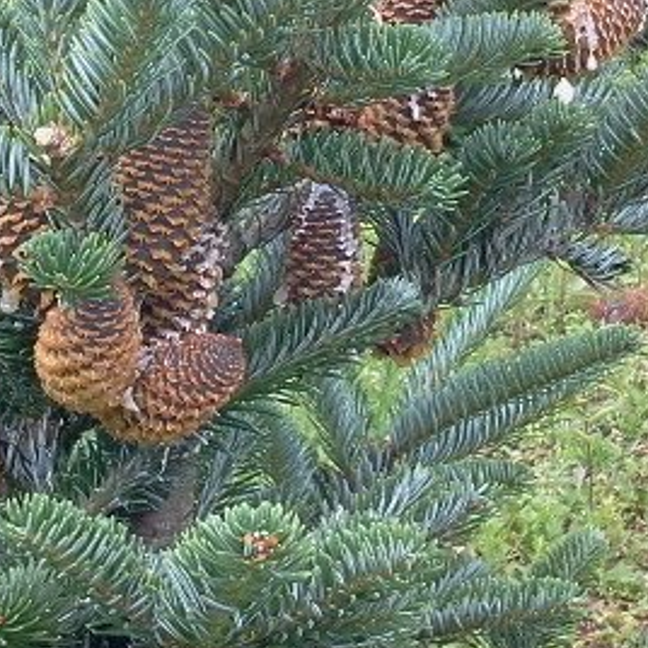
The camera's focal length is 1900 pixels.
Prompt: Need the brown pine cone @ (172, 226)'s length.
Response: Approximately 87 mm.

Prompt: Jaw opening for the brown pine cone @ (172, 226)?
Response: Approximately 38 mm.

Prompt: Find the distance between the brown pine cone @ (172, 226) and the camera.
Response: Approximately 798 mm.

